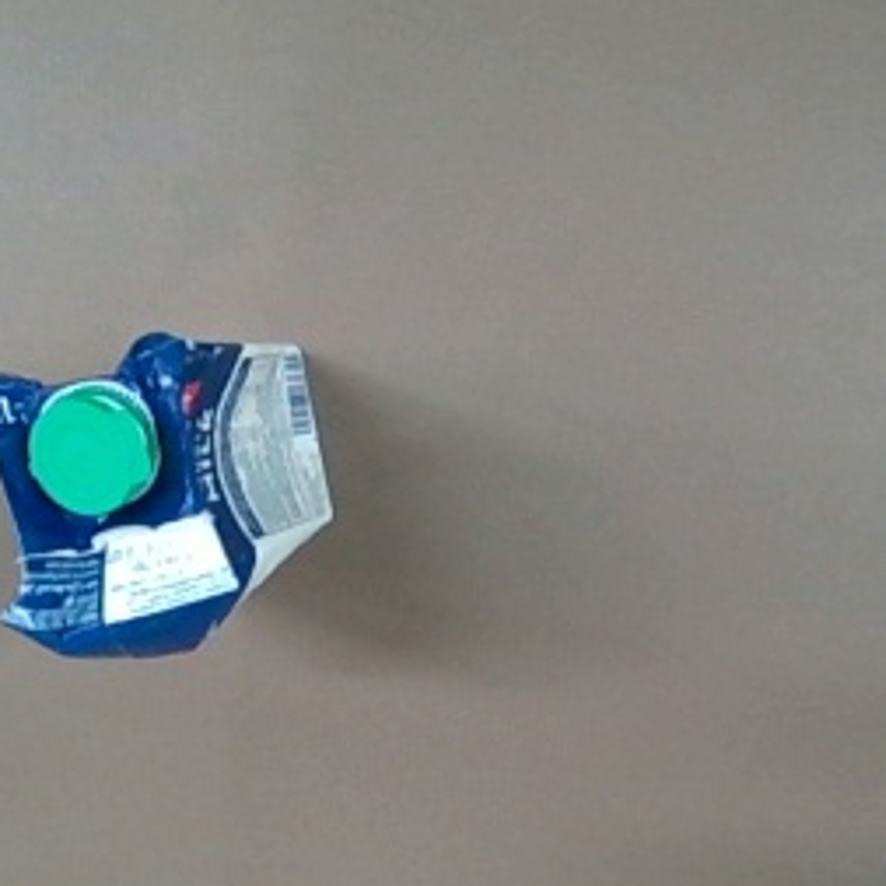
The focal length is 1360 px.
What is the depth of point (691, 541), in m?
0.54
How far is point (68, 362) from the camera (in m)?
0.54
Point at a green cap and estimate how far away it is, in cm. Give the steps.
Position in the image: (92, 446)
Edges: (48, 400), (142, 494)
Size in pixels = √((142 − 48)² + (494 − 400)²) = 133 px
Physical size ≈ 3.4 cm
Depth = focal length × physical size ÷ size in pixels = 1360 × 3.4 ÷ 133 = 34.8 cm
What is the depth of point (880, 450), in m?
0.53
